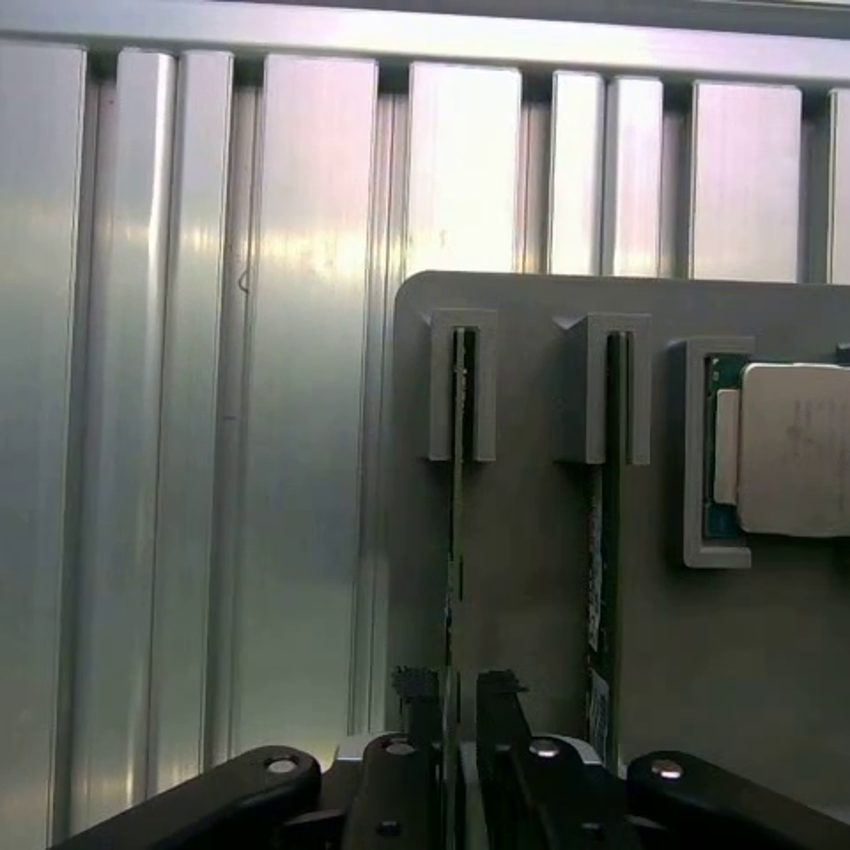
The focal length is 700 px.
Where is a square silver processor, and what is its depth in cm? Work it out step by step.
Location: (811, 477)
Opposite edges: (810, 535), (815, 365)
Apparent span = √((815 − 810)² + (535 − 365)²) = 170 px
True span ≈ 4.2 cm
Distance from the camera = focal length × true span ÷ apparent span = 700 × 4.2 ÷ 170 = 17.3 cm
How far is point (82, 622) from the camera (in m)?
0.19
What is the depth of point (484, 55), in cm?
19.3
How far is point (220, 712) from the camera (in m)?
0.19
